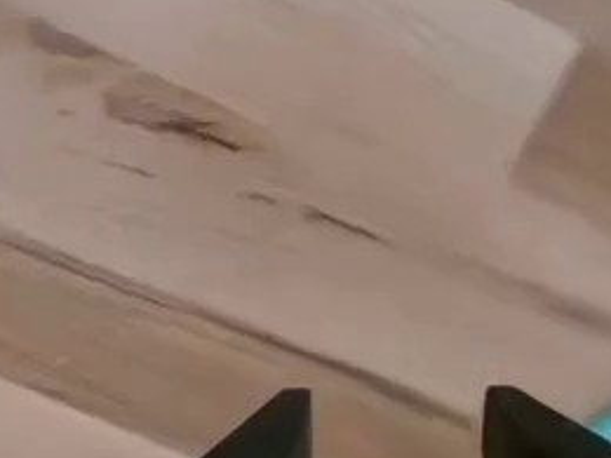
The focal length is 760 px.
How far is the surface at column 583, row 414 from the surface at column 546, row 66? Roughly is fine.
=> 89 millimeters
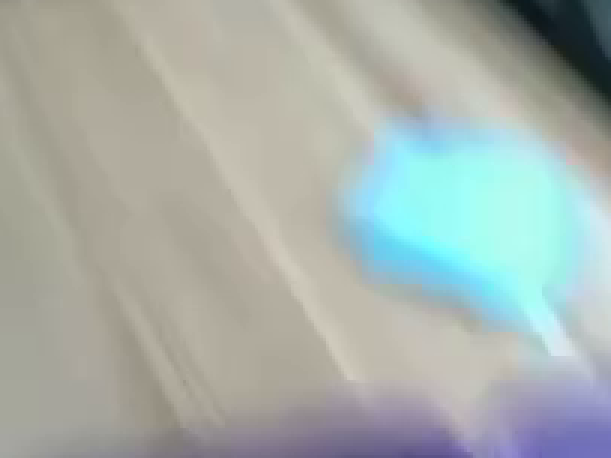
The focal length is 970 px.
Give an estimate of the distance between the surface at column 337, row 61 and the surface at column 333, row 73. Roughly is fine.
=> 10 millimeters
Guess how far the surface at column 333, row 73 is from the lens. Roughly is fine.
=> 498 millimeters
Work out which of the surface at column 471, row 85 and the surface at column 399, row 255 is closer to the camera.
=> The surface at column 399, row 255
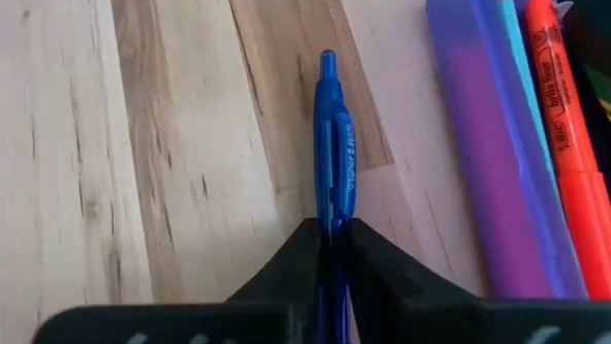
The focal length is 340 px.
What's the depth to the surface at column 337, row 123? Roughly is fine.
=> 95 millimeters
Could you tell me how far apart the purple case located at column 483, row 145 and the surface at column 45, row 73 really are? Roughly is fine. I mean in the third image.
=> 137 millimeters
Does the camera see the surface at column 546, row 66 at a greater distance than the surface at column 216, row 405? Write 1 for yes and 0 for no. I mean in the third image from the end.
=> 0
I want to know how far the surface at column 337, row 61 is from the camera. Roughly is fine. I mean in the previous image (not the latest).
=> 505 millimeters
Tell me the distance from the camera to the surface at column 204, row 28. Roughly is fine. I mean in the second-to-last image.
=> 519 millimeters
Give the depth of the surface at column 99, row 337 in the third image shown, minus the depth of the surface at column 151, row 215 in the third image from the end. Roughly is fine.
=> -151 millimeters
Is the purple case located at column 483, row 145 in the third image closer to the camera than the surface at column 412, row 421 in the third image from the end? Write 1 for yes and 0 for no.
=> 1
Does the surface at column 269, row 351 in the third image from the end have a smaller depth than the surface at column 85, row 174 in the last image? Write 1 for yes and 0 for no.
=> 0
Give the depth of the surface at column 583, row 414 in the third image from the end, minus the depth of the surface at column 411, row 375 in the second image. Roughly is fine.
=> -161 millimeters
